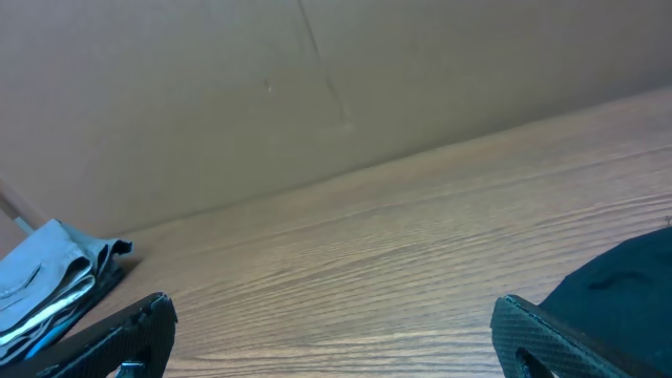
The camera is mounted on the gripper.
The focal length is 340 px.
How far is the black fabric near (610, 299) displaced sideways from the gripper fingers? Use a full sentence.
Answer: Relative to the jaws, the side-to-side position of the black fabric is 0.20 m right.
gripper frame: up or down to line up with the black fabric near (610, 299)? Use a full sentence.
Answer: In the end effector's frame, pointing straight at the black fabric near (610, 299) requires the gripper to move down.
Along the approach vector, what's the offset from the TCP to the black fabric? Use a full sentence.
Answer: For the fingertips to be even with the black fabric, the arm must advance 0.12 m.
